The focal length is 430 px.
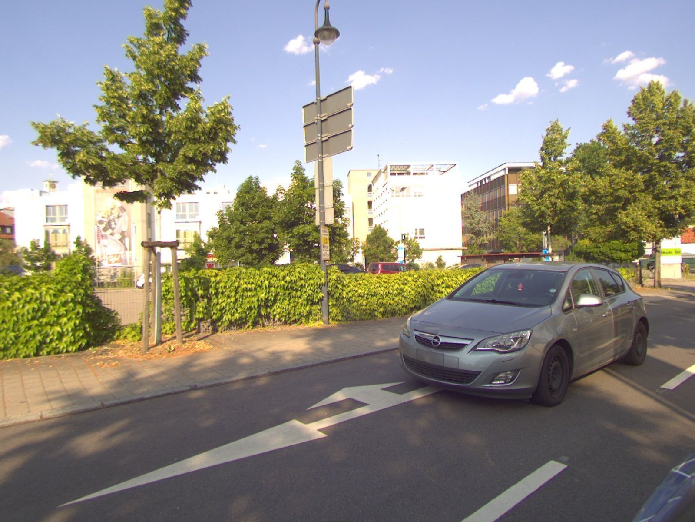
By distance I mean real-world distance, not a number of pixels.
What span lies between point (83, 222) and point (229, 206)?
43.7 m

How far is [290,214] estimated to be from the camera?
706 inches

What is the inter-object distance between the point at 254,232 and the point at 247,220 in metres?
3.06

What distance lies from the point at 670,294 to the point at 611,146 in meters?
8.48

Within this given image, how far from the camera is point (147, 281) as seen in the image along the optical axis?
6307 mm

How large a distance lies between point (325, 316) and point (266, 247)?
17759 mm

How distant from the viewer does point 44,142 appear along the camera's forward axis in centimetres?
519

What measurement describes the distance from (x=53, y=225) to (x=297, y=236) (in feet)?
189

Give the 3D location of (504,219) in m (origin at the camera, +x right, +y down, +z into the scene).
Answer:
(25.76, -6.48, 71.32)

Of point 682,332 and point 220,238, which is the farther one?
point 220,238

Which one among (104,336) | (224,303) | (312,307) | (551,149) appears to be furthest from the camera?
(551,149)

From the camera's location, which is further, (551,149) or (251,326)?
(551,149)

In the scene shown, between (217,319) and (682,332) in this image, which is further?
(682,332)

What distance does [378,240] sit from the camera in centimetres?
5246

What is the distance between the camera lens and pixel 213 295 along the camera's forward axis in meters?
7.79

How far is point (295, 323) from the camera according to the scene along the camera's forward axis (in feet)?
29.6

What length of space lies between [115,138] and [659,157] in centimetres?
2263

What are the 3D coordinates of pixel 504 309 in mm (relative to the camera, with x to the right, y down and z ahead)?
(1748, 512, 4833)

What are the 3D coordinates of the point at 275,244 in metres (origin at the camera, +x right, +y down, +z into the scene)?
(-4.28, -0.93, 25.47)

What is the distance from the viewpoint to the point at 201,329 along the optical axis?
7.90 meters

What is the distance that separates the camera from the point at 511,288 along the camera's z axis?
6.60m

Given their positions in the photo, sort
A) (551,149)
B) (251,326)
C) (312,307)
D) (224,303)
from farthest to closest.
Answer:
1. (551,149)
2. (312,307)
3. (251,326)
4. (224,303)

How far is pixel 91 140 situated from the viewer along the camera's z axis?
5794 millimetres
